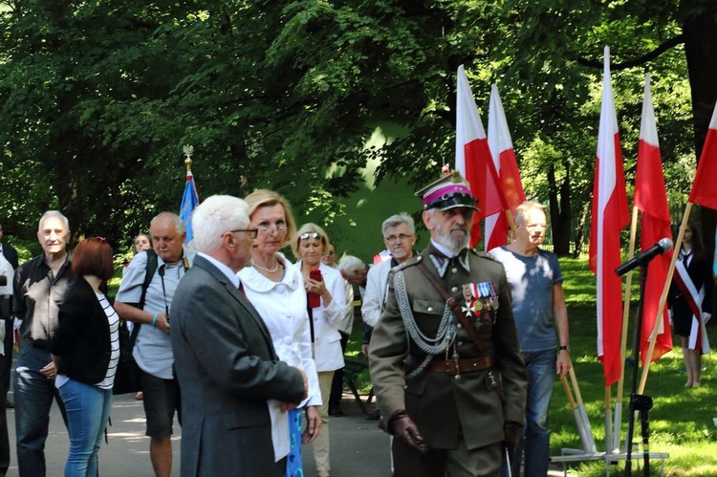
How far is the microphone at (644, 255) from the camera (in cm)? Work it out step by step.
Edges: (617, 275), (672, 240)
Actual size across the view ≈ 35.5 cm
Size in the image = sqrt((672 - 617)^2 + (275 - 240)^2) = 65 px
Focal length ≈ 1170 px
Depth = focal length * actual size / size in the image = 1170 * 35.5 / 65 = 639.0 cm
